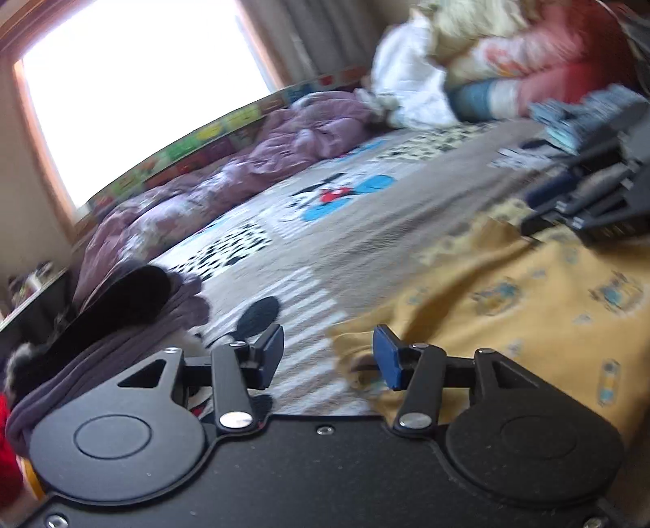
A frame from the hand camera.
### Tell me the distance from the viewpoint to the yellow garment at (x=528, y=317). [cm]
13.2

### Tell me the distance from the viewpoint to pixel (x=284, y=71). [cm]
144.7

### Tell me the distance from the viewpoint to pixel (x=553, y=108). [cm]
33.5

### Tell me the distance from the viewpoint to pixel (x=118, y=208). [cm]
121.4

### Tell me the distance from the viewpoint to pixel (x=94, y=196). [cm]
122.8

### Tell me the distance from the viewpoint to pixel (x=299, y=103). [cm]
133.9

